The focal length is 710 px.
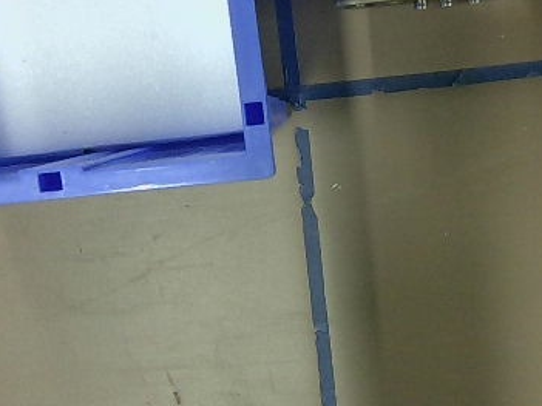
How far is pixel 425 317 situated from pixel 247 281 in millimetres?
121

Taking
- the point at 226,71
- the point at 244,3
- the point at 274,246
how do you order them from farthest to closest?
the point at 274,246
the point at 226,71
the point at 244,3

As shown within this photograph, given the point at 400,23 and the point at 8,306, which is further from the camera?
the point at 8,306

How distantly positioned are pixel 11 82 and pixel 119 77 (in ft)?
0.208

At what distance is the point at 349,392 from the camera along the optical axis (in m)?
0.482

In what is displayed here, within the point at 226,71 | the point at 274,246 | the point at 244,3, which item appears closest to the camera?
the point at 244,3

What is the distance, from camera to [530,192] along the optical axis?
45.1 cm

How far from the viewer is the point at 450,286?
46.5 centimetres

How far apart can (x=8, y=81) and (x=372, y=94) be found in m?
0.219

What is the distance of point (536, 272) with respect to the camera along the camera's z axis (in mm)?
458

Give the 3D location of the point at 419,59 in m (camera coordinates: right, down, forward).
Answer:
(0.094, -0.091, 0.447)

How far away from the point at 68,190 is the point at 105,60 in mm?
131

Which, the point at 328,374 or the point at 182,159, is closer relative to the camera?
the point at 182,159

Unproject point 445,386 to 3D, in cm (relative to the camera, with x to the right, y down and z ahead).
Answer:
(11.9, 12.5, 47.5)

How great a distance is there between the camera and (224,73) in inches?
16.91

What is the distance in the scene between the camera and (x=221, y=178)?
325 mm

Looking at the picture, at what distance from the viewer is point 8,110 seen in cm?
44.4

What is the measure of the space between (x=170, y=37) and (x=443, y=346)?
26.4cm

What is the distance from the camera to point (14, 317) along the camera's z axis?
49.6 cm

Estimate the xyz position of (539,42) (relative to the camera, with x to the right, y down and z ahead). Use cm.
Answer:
(16.9, -10.1, 43.8)

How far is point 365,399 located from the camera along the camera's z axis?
48.1cm

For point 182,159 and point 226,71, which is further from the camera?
point 226,71

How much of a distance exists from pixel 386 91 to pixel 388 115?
15 millimetres
